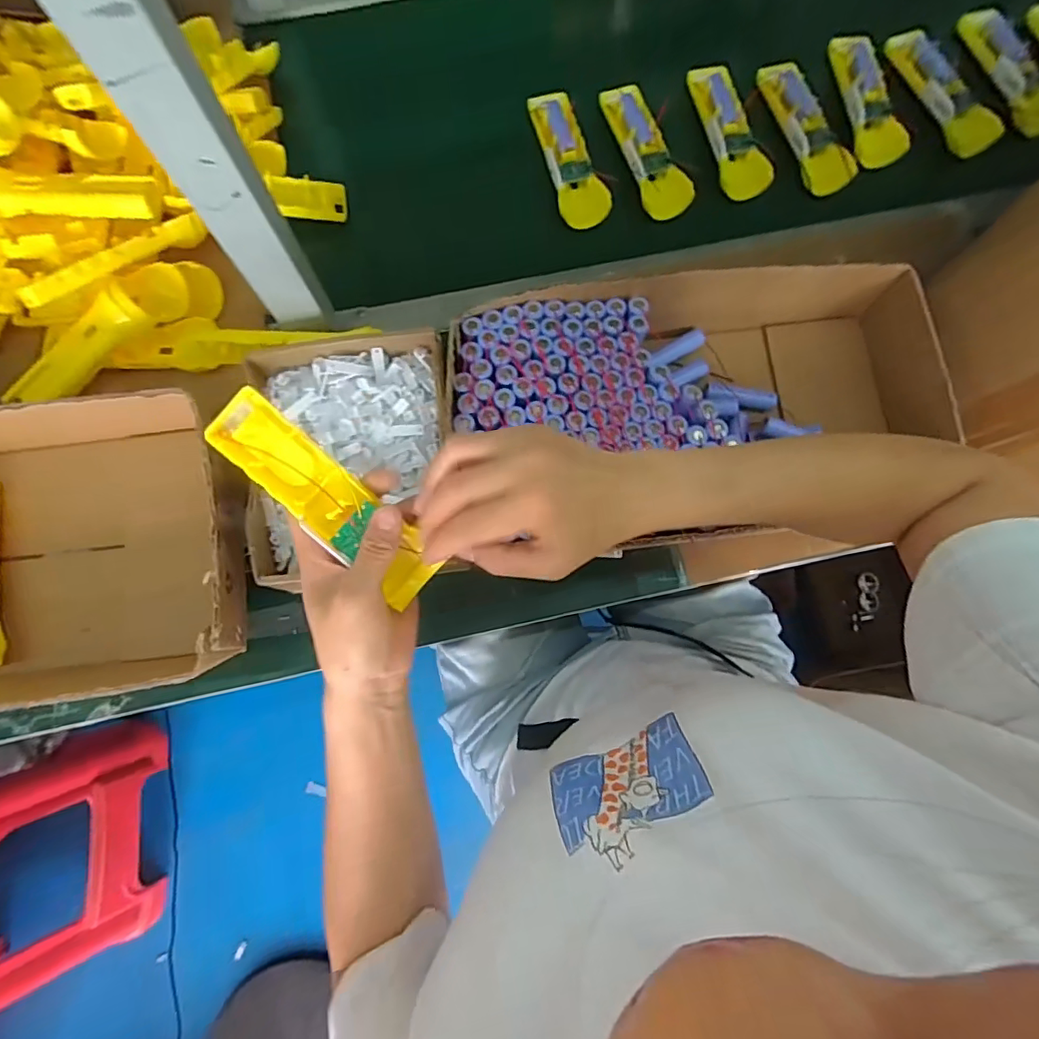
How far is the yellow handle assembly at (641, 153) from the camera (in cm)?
56.1
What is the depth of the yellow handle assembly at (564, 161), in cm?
55.8
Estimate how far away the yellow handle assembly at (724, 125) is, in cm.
56.4
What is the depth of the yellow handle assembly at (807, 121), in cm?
56.1
